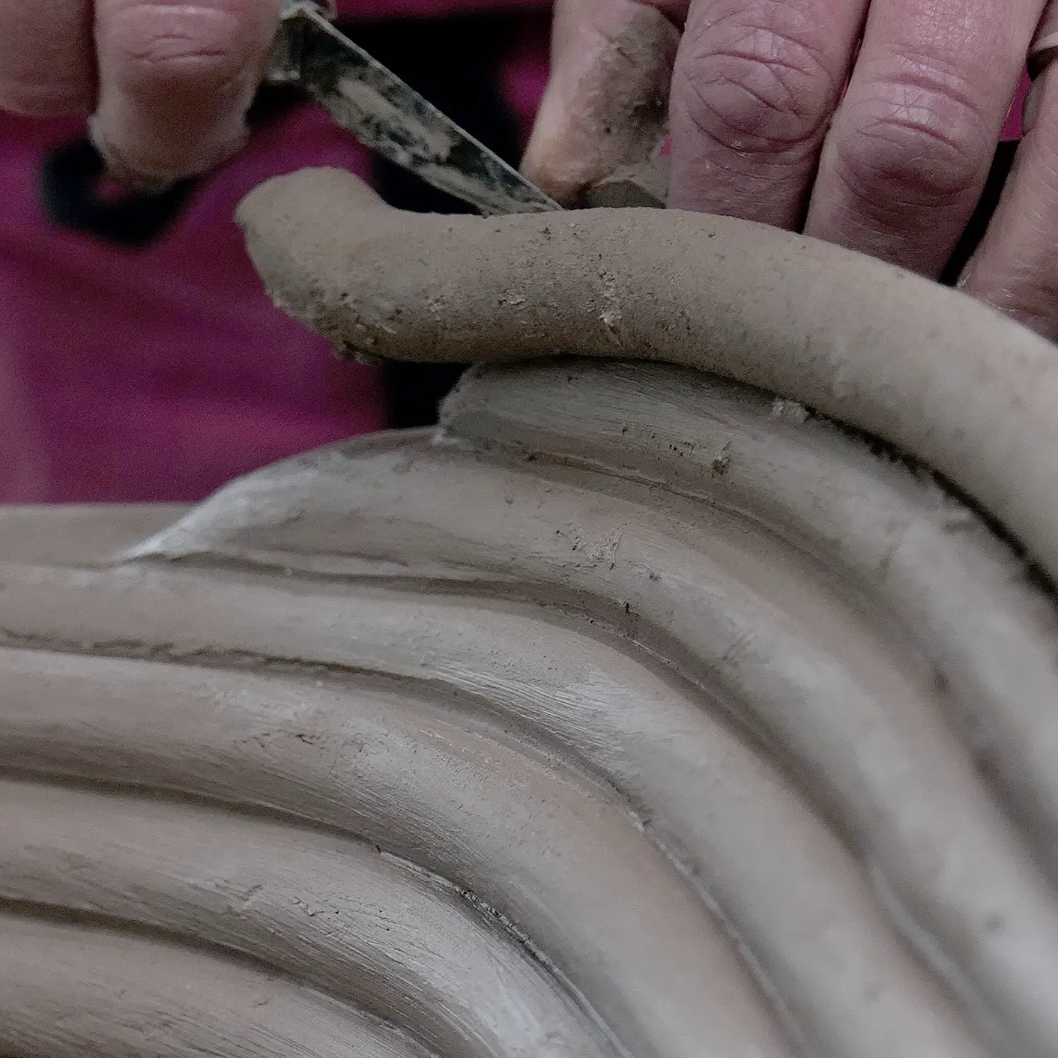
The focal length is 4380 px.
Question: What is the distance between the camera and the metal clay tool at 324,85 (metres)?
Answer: About 0.526 m

